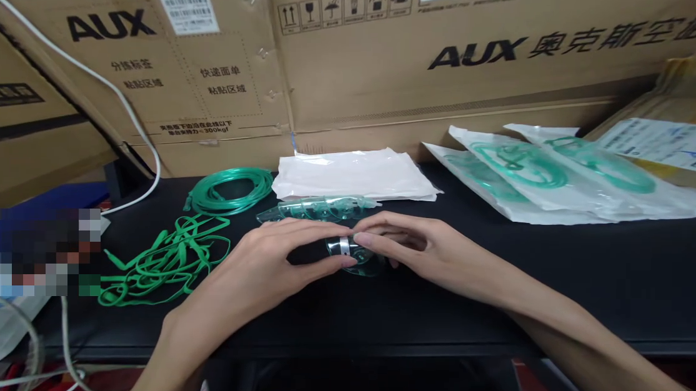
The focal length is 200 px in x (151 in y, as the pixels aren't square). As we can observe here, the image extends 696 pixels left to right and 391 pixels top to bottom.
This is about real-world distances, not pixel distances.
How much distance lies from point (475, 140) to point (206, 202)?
0.54 meters

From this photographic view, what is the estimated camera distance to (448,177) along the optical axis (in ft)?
1.43

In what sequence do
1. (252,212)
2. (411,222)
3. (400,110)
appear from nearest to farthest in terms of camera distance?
(411,222), (252,212), (400,110)

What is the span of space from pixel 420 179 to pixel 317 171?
0.18m

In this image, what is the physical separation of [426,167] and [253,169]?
369 millimetres

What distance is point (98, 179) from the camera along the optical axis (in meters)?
0.32

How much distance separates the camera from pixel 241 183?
0.39 m

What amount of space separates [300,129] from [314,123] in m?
0.03

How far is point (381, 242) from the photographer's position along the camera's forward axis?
196 millimetres

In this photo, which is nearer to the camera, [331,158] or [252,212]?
[252,212]

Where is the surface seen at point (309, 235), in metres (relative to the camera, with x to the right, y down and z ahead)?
(-0.035, 0.046, 0.171)

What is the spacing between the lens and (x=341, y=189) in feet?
1.09

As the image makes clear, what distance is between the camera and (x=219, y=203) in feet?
1.02

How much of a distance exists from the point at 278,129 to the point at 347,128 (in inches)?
5.56

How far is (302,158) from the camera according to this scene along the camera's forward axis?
0.41 m

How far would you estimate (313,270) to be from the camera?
17.1 centimetres

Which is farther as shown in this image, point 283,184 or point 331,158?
point 331,158

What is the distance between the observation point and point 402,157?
433mm

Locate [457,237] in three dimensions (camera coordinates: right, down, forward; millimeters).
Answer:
(90, 46, 197)

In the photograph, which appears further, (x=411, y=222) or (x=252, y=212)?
(x=252, y=212)

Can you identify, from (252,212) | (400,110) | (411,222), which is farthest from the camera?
(400,110)

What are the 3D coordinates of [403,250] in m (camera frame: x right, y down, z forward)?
(0.045, 0.063, 0.191)

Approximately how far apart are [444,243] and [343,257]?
3.43 inches
